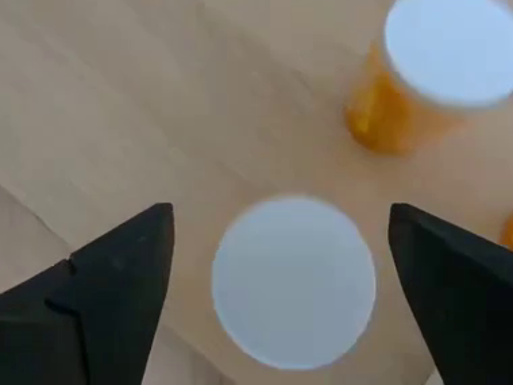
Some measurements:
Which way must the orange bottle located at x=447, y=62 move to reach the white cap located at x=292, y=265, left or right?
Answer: left
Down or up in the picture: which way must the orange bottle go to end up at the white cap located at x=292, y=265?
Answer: down
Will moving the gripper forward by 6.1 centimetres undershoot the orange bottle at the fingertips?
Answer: Nope.
